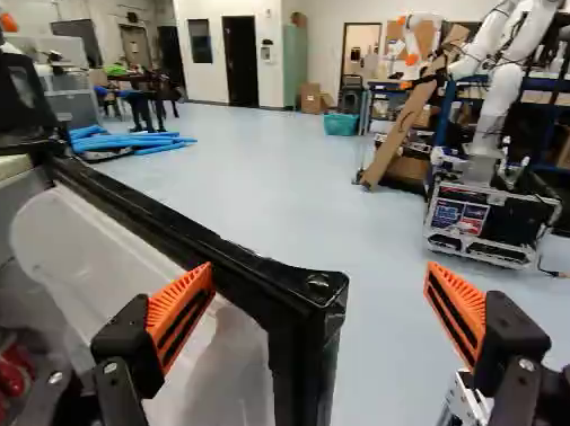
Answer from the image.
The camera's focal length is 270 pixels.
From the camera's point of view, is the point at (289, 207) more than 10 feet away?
nope
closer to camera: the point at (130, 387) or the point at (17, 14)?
That's the point at (130, 387).
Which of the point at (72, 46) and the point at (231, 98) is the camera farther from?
The point at (231, 98) is deeper.
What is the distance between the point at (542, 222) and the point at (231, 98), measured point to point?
Roughly 23.5 feet.
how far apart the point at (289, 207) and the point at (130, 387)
About 6.4 feet.
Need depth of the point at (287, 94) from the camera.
21.2 feet or so.
